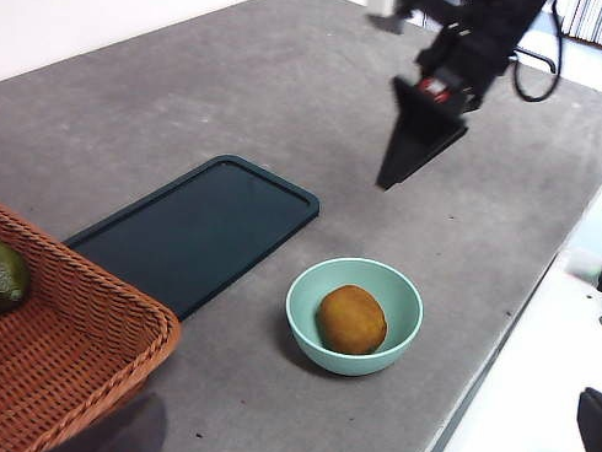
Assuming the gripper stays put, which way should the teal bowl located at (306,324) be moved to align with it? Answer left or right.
Right.

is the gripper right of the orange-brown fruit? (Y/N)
Y.

